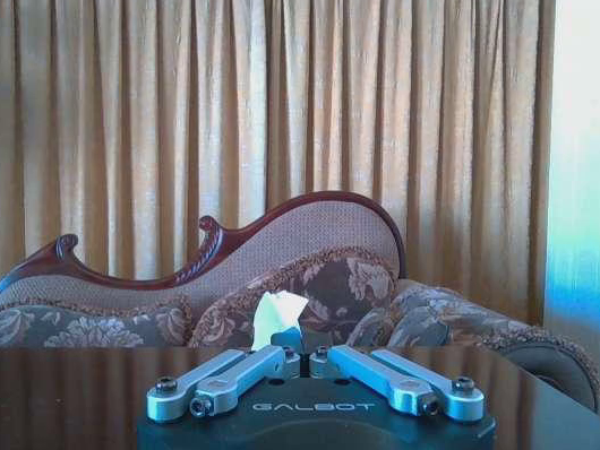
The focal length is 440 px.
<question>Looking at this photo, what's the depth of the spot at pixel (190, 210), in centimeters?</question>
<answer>Roughly 230 cm.</answer>
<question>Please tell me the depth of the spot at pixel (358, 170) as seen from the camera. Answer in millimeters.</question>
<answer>Roughly 2422 mm.</answer>
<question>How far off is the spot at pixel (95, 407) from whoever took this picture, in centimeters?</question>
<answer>Roughly 42 cm.</answer>
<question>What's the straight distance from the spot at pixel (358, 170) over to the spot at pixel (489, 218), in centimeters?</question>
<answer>Roughly 78 cm.</answer>
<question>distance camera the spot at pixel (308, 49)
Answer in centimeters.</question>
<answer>Roughly 236 cm.</answer>
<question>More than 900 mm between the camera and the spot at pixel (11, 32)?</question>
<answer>Yep.</answer>
